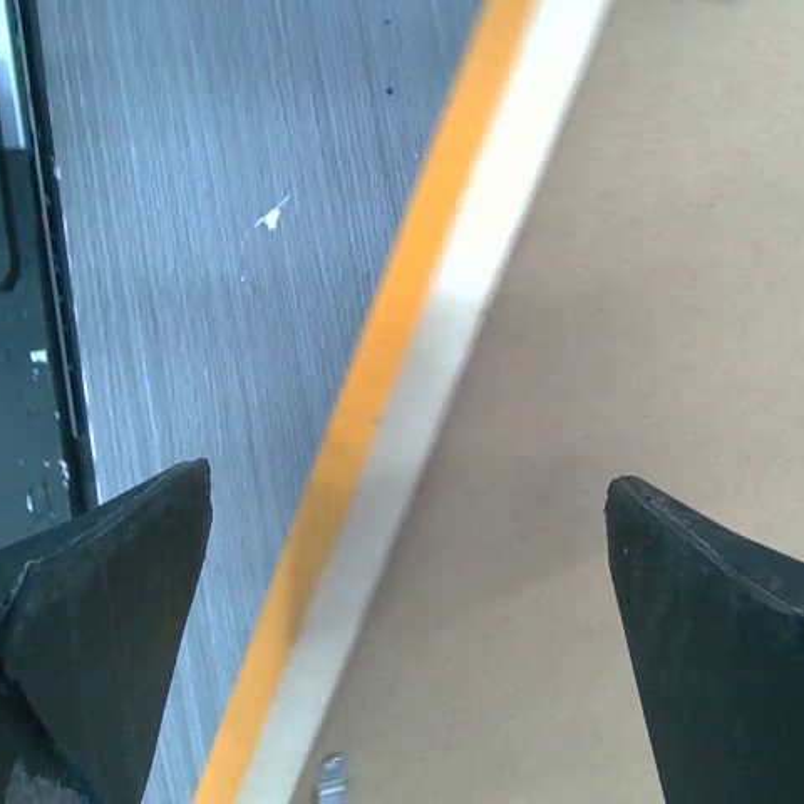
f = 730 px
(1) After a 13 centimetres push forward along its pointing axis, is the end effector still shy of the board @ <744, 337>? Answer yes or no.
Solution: No
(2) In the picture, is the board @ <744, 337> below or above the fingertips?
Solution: Above
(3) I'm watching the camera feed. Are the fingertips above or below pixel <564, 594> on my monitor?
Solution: Above
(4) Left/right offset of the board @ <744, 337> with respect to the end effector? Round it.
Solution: Right 9 centimetres
